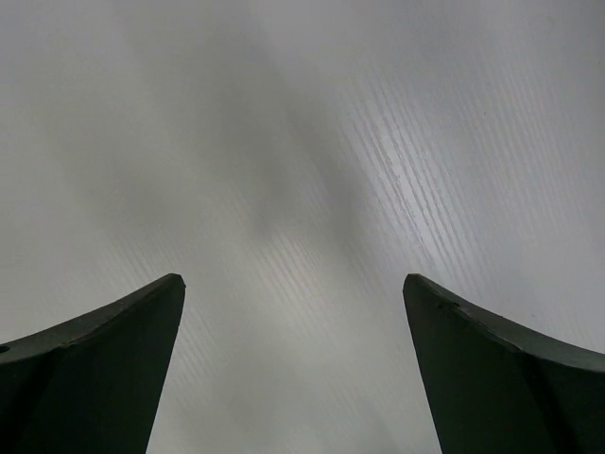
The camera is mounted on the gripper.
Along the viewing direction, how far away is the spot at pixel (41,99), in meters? ~0.227 m
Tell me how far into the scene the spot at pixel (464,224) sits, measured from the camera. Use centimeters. ~22.9 cm
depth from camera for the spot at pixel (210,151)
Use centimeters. ~22.8 cm
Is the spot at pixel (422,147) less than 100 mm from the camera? no
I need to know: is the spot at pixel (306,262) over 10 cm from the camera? yes
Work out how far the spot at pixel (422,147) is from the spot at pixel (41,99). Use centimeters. ~23.5 cm
